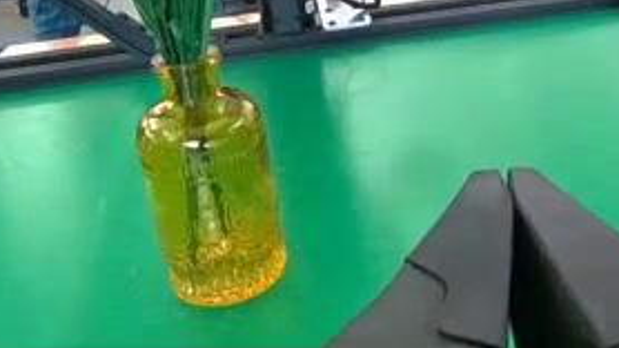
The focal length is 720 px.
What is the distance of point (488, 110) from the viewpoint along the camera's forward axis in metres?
0.552

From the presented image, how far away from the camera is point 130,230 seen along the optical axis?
18.77 inches

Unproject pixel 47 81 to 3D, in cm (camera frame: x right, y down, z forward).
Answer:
(-25.8, -9.5, 76.8)

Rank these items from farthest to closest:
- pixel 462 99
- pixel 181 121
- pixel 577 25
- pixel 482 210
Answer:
pixel 577 25, pixel 462 99, pixel 181 121, pixel 482 210

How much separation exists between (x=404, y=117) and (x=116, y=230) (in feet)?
0.732

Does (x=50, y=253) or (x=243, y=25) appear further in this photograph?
(x=243, y=25)

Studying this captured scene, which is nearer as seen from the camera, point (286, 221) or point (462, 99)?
point (286, 221)

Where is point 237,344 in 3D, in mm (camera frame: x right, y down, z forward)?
(-32, 80, 367)

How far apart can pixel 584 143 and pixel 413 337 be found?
458mm

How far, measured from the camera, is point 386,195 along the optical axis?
0.463 meters

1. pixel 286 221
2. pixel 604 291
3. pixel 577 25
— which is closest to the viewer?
pixel 604 291

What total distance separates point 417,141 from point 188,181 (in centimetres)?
21.0

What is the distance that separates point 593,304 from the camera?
65mm

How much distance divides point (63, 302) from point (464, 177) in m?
0.243

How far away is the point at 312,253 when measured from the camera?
42.1 cm

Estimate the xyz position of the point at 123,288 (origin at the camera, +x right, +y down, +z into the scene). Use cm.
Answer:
(-9.7, 6.0, 42.0)

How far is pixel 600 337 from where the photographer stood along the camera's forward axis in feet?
0.203

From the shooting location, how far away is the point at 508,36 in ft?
2.268

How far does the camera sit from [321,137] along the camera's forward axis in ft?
1.827

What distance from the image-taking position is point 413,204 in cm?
44.9

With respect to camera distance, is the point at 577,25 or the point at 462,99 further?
the point at 577,25

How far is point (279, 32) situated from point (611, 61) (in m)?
0.337

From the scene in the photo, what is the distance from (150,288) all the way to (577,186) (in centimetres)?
25.5
